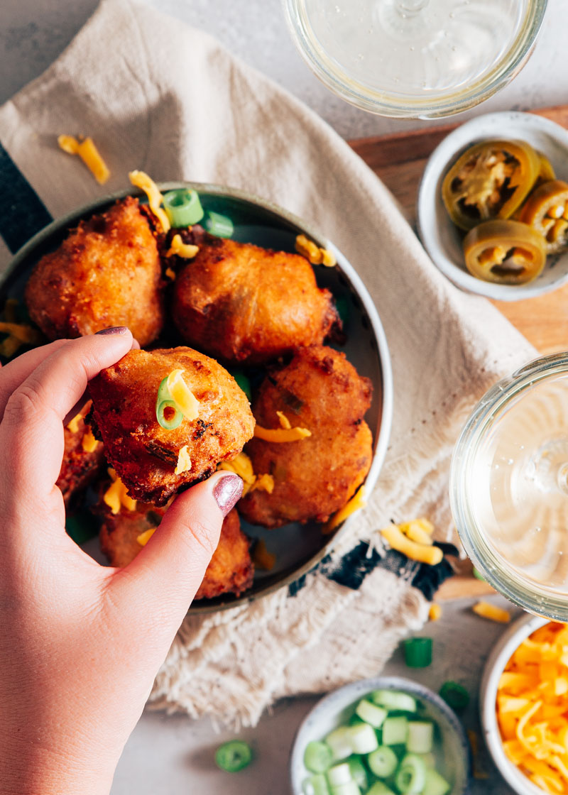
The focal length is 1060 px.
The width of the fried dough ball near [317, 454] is 1.7 in.
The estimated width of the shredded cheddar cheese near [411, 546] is 0.3 in.
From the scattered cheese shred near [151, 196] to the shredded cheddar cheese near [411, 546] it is 6.8 in.
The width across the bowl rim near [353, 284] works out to 5.5 in.
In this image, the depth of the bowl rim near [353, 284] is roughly 15.1 in.
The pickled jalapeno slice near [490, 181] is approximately 1.2 in in width.
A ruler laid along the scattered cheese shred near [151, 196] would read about 0.9 in.
